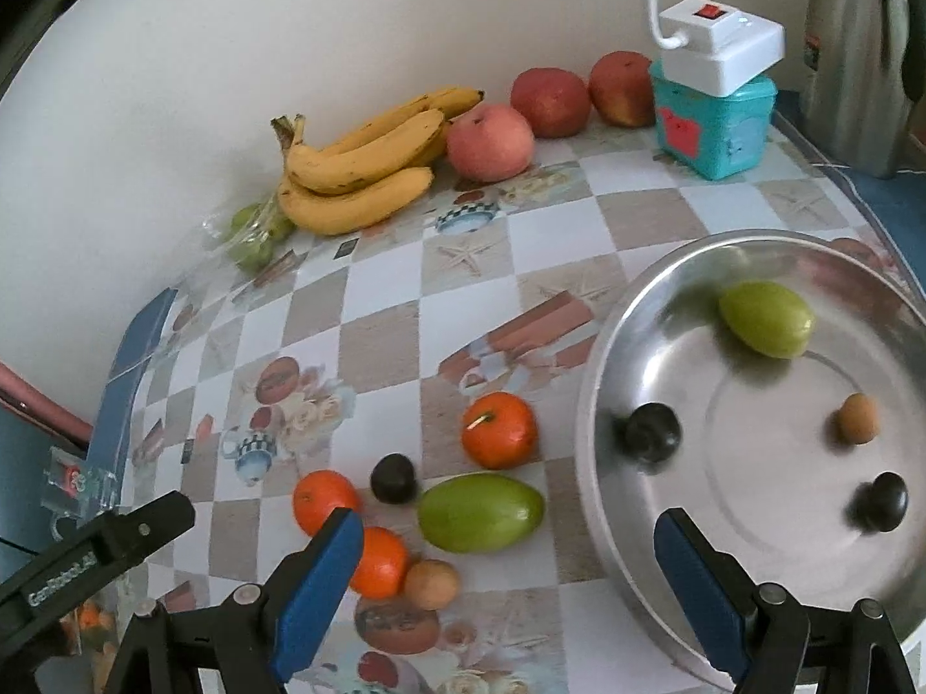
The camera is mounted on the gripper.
Question: Hey, how wide's the green mango near 477,512 (inches)? Tell me briefly.
Answer: About 1.4 inches.

Question: what length is the green mango near 477,512
Report lengths in inches. Tell me briefly.
Answer: It comes to about 2.3 inches.

Question: Estimate the camera's range to the big orange near 322,492. Report lengths in inches. Tell me briefly.
Answer: The camera is 7.5 inches from the big orange near 322,492.

